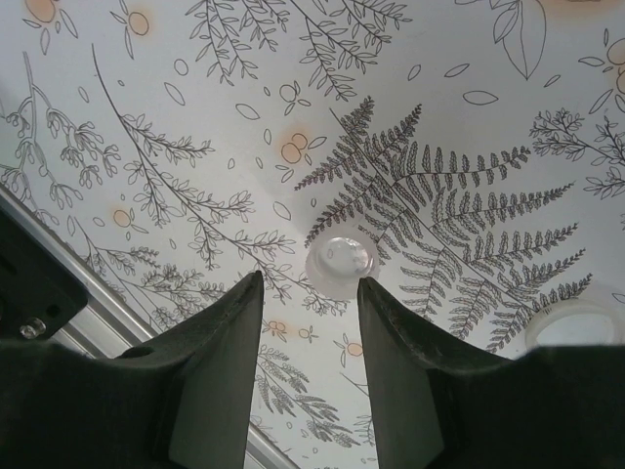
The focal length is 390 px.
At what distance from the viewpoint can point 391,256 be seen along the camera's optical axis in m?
0.18

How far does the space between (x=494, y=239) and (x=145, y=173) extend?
0.525ft

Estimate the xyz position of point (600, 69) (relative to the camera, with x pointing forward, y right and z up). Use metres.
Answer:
(0.134, 0.101, 0.057)

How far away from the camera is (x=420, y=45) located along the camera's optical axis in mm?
140

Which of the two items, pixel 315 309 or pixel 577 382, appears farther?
pixel 315 309

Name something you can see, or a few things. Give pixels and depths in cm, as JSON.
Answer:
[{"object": "leafy table cloth", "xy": [439, 98], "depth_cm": 14.6}]

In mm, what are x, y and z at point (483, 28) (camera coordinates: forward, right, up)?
(135, 60, 72)

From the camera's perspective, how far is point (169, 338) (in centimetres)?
8.4

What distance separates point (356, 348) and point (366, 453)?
0.265 feet

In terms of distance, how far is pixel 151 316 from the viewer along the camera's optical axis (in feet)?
0.70

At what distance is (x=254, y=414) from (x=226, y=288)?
90 mm

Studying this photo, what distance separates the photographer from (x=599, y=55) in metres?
0.13

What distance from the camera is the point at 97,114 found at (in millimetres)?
171

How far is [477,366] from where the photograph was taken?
0.135 feet

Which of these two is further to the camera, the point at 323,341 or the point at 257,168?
the point at 323,341

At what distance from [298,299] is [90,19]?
15.1cm

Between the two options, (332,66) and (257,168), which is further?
(257,168)

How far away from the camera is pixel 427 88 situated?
0.14 m
